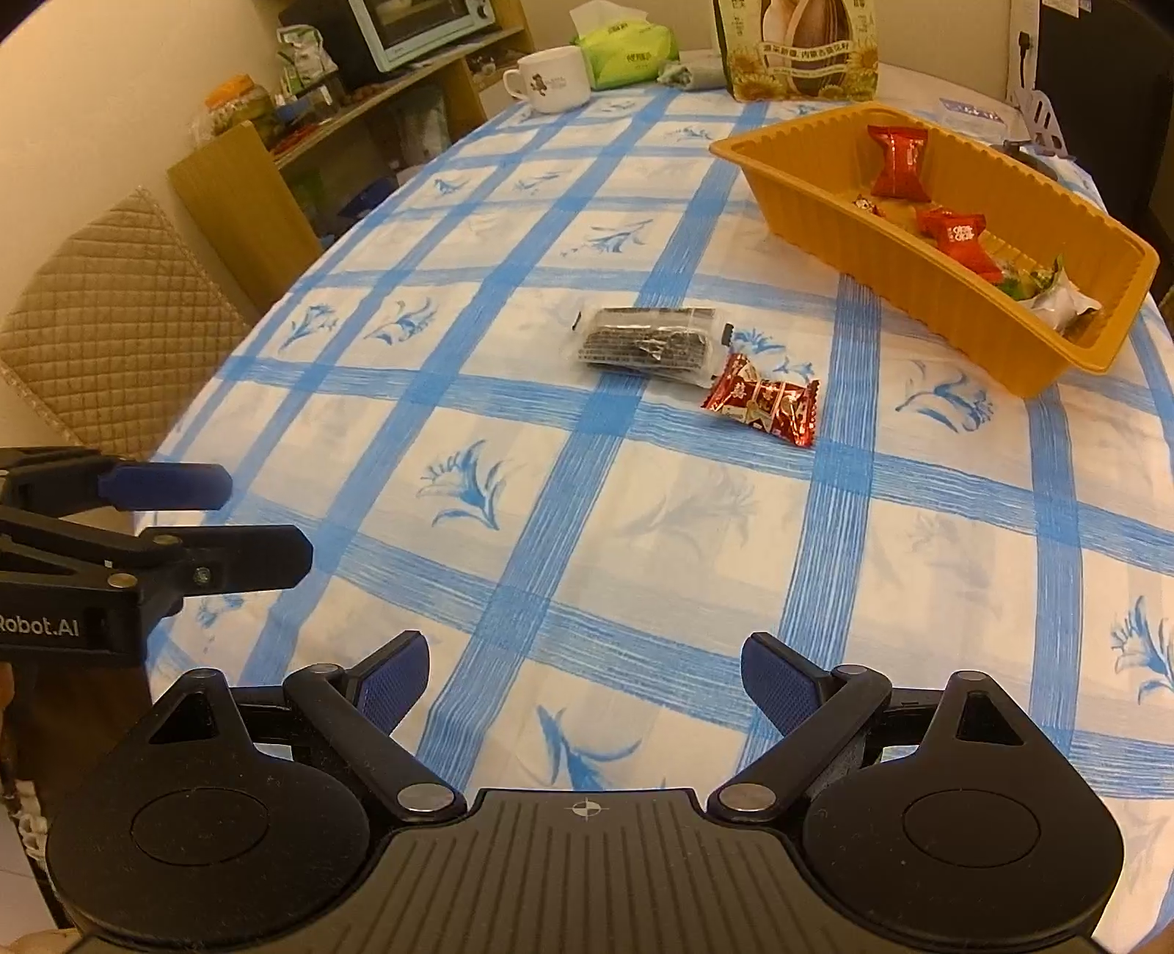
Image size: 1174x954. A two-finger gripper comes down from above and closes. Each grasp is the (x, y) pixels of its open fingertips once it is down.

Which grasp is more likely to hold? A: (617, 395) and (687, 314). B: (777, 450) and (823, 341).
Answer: A

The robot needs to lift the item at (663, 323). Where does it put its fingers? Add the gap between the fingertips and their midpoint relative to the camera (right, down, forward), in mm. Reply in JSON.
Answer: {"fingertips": [[630, 391], [736, 326]], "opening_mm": 74, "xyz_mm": [53, -80, 282]}

